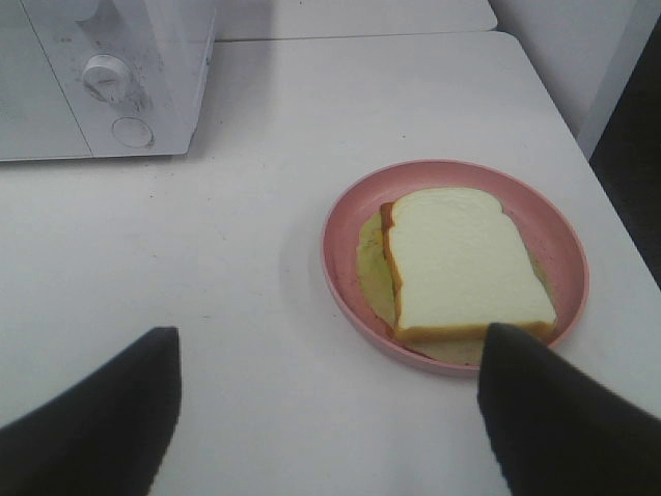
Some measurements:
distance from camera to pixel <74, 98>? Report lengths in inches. 18.0 in
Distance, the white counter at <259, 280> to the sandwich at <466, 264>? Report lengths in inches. 6.5 in
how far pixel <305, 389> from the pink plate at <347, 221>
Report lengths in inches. 5.9 in
